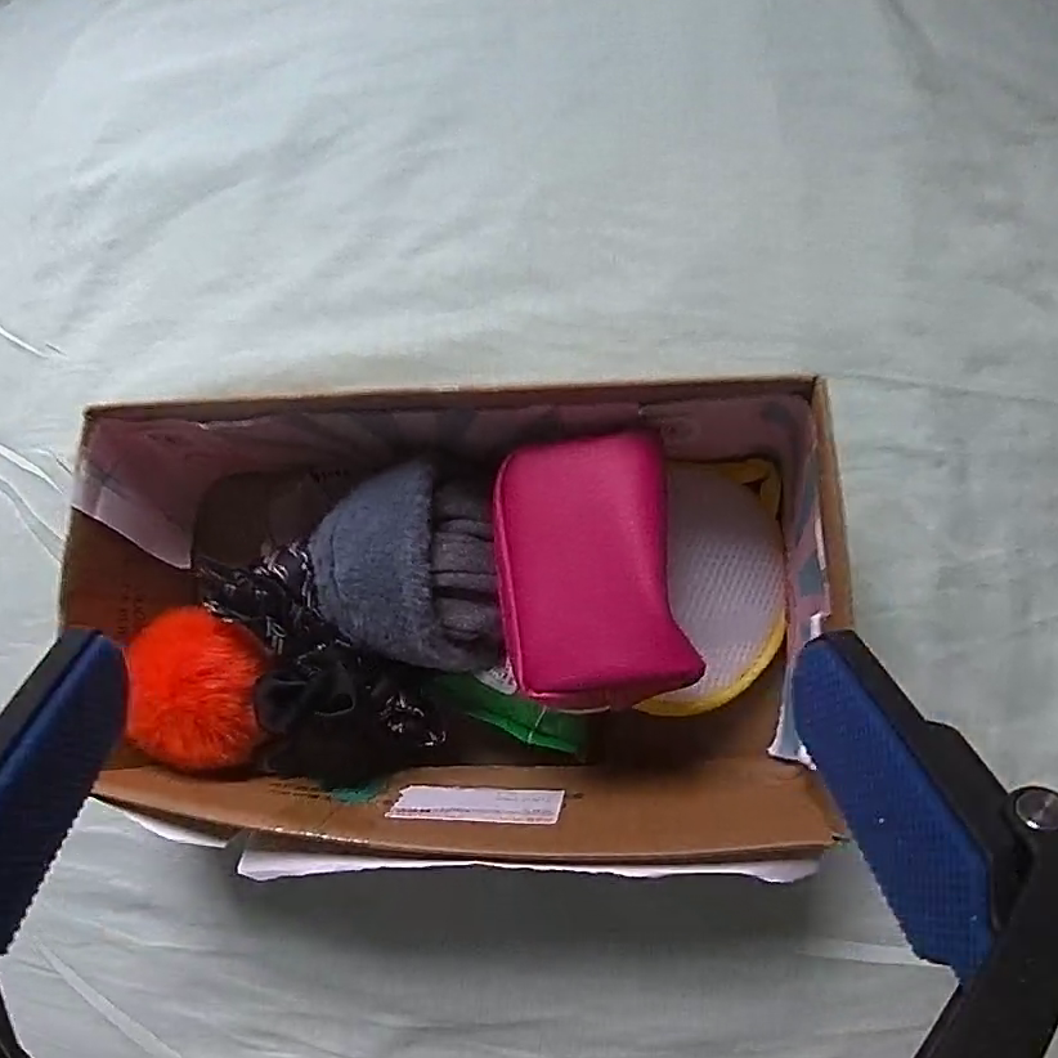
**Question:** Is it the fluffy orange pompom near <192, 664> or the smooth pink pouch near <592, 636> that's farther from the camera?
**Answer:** The fluffy orange pompom.

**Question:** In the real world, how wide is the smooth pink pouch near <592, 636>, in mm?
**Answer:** 62 millimeters.

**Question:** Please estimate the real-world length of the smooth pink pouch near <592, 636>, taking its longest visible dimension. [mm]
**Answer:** 99 millimeters.

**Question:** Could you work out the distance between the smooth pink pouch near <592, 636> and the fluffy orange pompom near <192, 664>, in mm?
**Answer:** 169 millimeters.

